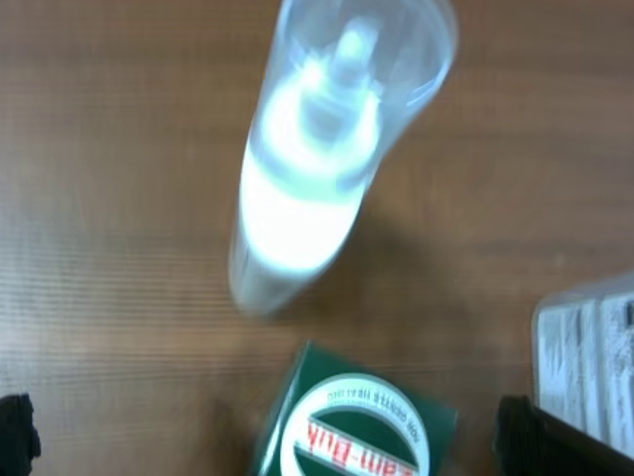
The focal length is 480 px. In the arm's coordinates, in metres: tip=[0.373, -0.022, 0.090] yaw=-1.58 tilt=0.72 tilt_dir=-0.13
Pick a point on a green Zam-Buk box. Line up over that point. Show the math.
Green Zam-Buk box: pixel (351, 448)
Spot straight below the gripper: (235, 397)
Offset right in the picture ~ 0.041 m
Offset up in the picture ~ -0.017 m
Picture right, in the arm's axes = (cos(yaw), sin(yaw)) = (cos(-1.58), sin(-1.58)) = (-0.009, -1.000)
Picture up, in the arm's axes = (-sin(yaw), cos(yaw)) = (1.000, -0.009)
Move = offset right * picture right + offset up * picture up = 0.041 * (-0.009, -1.000) + (-0.017) * (1.000, -0.009) = (-0.017, -0.041) m
Target = tip + move = (0.373, -0.022) + (-0.017, -0.041) = (0.356, -0.063) m
Distance to move = sqrt((-0.017)**2 + (-0.041)**2) = 0.044 m
Lined up to begin with (within 0.02 m)? 0.044 >= 0.02, so no
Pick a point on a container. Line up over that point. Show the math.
Container: pixel (633, 332)
Spot straight below the gripper: (235, 397)
Offset right in the picture ~ 0.130 m
Offset up in the picture ~ 0.024 m
Picture right, in the arm's axes = (cos(yaw), sin(yaw)) = (cos(-1.58), sin(-1.58)) = (-0.009, -1.000)
Picture up, in the arm's axes = (-sin(yaw), cos(yaw)) = (1.000, -0.009)
Move = offset right * picture right + offset up * picture up = 0.130 * (-0.009, -1.000) + 0.024 * (1.000, -0.009) = (0.023, -0.130) m
Target = tip + move = (0.373, -0.022) + (0.023, -0.130) = (0.396, -0.152) m
Distance to move = sqrt(0.023**2 + (-0.130)**2) = 0.132 m
Lined up to begin with (within 0.02 m)? 0.132 >= 0.02, so no
